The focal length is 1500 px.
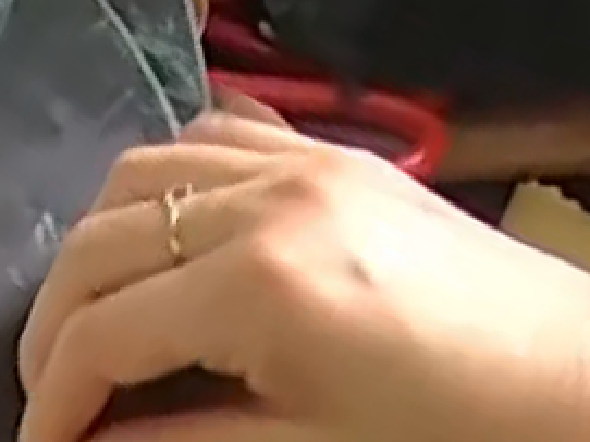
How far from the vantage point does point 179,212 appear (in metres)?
0.320

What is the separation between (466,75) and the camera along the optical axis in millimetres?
432

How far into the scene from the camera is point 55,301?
0.331 meters

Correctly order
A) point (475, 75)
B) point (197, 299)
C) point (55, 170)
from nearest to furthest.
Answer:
point (197, 299) → point (55, 170) → point (475, 75)

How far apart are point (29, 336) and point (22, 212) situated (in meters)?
0.048

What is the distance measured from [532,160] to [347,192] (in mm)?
137

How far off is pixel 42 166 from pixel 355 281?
0.375ft

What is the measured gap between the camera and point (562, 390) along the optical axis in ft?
0.997

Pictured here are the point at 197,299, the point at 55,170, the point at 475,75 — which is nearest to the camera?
the point at 197,299

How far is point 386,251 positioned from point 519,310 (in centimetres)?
3.0

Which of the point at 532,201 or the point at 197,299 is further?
the point at 532,201

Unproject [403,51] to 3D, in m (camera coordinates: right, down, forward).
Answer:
(0.031, -0.049, 0.443)

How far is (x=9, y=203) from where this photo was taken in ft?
1.234

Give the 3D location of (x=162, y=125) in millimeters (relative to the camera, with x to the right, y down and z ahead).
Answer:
(-34, -25, 389)

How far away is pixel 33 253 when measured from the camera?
14.46 inches

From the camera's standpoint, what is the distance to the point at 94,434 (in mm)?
325

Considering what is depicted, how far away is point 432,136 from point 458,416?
0.143 m

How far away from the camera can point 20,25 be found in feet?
1.326

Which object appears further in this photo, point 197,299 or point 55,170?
point 55,170

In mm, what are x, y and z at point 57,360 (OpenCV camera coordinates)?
(-50, 30, 318)

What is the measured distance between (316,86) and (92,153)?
0.082 metres

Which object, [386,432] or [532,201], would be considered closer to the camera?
[386,432]

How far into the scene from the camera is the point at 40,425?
325mm
